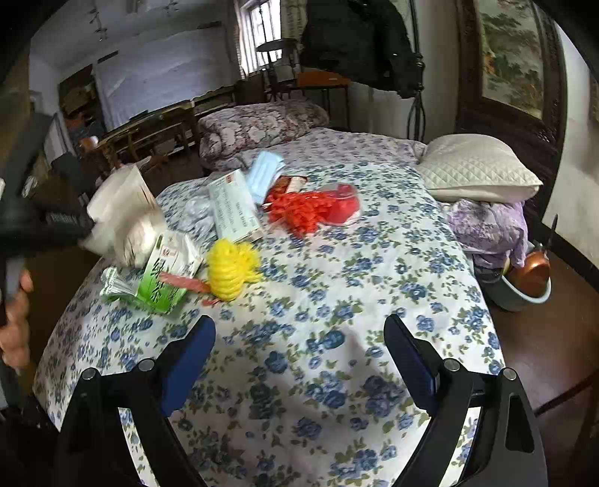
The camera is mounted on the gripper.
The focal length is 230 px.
Tell me the distance between the spot at (205,420) and the spot at (297,178). Round it. In the real scene, the spot at (205,420) and the spot at (297,178) are separated by 0.28 m, point to point.
does the camera sit more than 0.12 m from the spot at (297,178)
Write 1 for yes and 0 for no. 1
Estimate depth: the spot at (218,376). Round it. The spot at (218,376) has a depth from the camera of 0.13 m.
From the camera, how far is the spot at (319,442)? Round it. The depth of the spot at (319,442) is 0.10 m.
